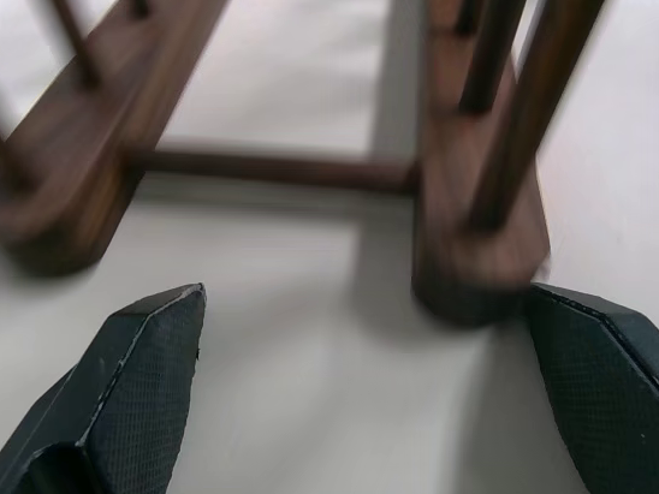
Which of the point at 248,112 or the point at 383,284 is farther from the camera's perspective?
the point at 248,112

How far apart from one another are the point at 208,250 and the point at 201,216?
1.1 centimetres

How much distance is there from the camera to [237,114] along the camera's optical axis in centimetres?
14.4

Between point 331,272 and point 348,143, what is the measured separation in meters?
0.04

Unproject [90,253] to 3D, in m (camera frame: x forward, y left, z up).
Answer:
(0.110, 0.056, -0.001)

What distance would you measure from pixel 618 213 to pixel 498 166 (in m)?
0.06

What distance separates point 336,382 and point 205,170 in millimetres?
62

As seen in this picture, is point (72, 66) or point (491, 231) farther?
point (72, 66)

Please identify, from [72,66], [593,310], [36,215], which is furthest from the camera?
[72,66]

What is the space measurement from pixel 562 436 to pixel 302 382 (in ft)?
0.17

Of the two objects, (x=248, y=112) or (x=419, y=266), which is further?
(x=248, y=112)

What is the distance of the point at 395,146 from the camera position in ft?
0.44

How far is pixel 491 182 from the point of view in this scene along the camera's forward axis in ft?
0.27

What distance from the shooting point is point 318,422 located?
3.52 inches

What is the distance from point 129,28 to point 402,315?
122 mm

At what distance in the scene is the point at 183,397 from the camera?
0.291ft

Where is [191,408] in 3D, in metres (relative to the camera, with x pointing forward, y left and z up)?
(0.090, 0.027, -0.031)

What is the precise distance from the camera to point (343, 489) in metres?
0.08

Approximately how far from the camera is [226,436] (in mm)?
87

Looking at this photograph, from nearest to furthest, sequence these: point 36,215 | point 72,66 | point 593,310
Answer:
point 593,310 < point 36,215 < point 72,66

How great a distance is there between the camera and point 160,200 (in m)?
0.12

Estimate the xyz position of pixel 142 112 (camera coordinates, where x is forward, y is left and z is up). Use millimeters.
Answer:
(128, 50, 36)

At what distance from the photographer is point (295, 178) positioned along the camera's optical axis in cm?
12.0
